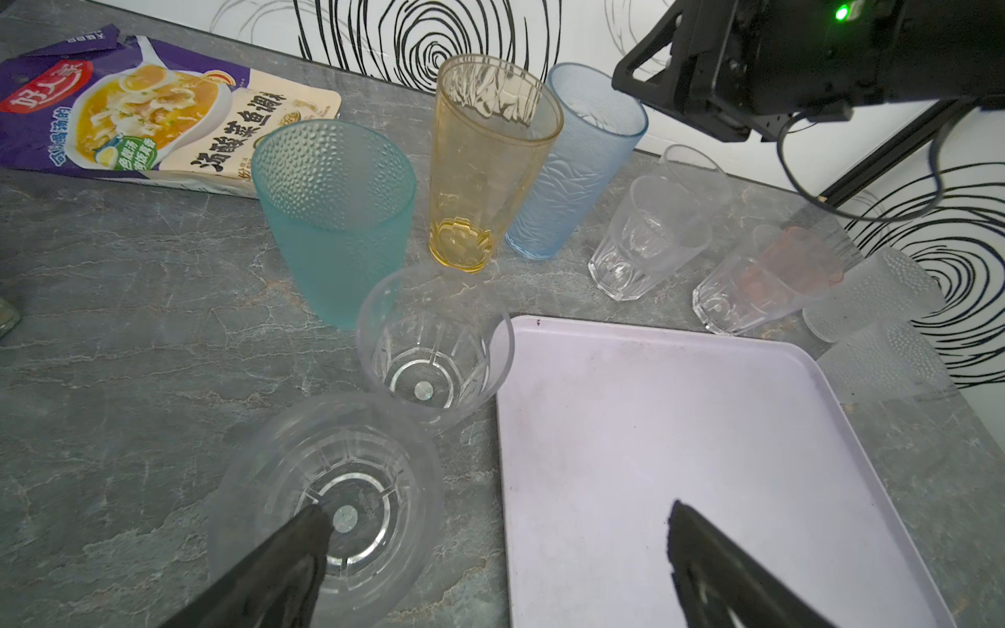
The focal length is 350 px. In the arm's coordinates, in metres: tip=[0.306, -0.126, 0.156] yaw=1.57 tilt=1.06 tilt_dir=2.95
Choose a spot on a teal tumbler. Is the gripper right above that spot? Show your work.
Teal tumbler: pixel (336, 240)
Where the gripper would land: (423, 536)
Error right in the image ≈ -0.070 m
Error up in the image ≈ 0.115 m
Image right, in the arm's axes = (cos(yaw), sin(yaw)) = (cos(1.57), sin(1.57)) = (0.001, 1.000)
Image up, in the arm's axes = (-sin(yaw), cos(yaw)) = (-1.000, 0.001)
Move = error right · image right + error up · image up = -0.070 · (0.001, 1.000) + 0.115 · (-1.000, 0.001) = (-0.115, -0.070) m
New position = tip + move = (0.306, -0.126) + (-0.115, -0.070) = (0.191, -0.196) m
Length of the move = √((-0.115)² + (-0.070)²) = 0.135 m
Lined up (within 0.02 m)? 0.135 ≥ 0.02, so no
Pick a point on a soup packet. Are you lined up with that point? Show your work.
Soup packet: pixel (134, 110)
Where the gripper would land: (423, 536)
Error right in the image ≈ -0.258 m
Error up in the image ≈ 0.269 m
Image right, in the arm's axes = (cos(yaw), sin(yaw)) = (cos(1.57), sin(1.57)) = (0.001, 1.000)
Image up, in the arm's axes = (-sin(yaw), cos(yaw)) = (-1.000, 0.001)
Move = error right · image right + error up · image up = -0.258 · (0.001, 1.000) + 0.269 · (-1.000, 0.001) = (-0.269, -0.258) m
New position = tip + move = (0.306, -0.126) + (-0.269, -0.258) = (0.037, -0.384) m
Length of the move = √((-0.269)² + (-0.258)²) = 0.373 m
Lined up (within 0.02 m)? 0.373 ≥ 0.02, so no
